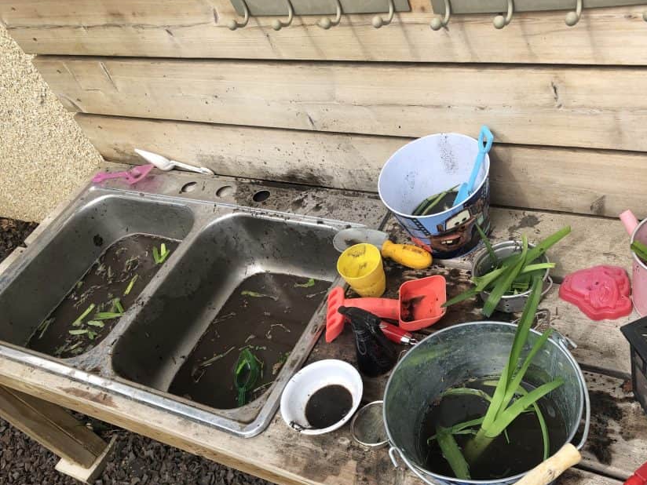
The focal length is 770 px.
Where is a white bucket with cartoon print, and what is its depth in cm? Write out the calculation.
Pixel: (431, 180)
Edge pixels: (418, 139), (462, 255)
Apparent size = √((462 - 418)² + (255 - 139)²) = 124 px
Physical size ≈ 20.6 cm
Depth = focal length × physical size / apparent size = 770 × 20.6 / 124 = 127.9 cm
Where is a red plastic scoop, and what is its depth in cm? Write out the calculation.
Pixel: (399, 309)
Edge pixels: (327, 316), (445, 298)
Apparent size = √((445 - 327)² + (316 - 298)²) = 119 px
Physical size ≈ 19.5 cm
Depth = focal length × physical size / apparent size = 770 × 19.5 / 119 = 126.2 cm
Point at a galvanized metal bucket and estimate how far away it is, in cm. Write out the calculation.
Pixel: (460, 368)
Edge pixels: (384, 420), (585, 383)
Apparent size = √((585 - 384)² + (420 - 383)²) = 204 px
Physical size ≈ 28.5 cm
Depth = focal length × physical size / apparent size = 770 × 28.5 / 204 = 107.6 cm
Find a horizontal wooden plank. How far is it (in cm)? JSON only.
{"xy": [509, 170], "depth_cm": 130.8}
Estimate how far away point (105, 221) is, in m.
1.705
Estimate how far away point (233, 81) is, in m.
1.407
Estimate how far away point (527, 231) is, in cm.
132.2
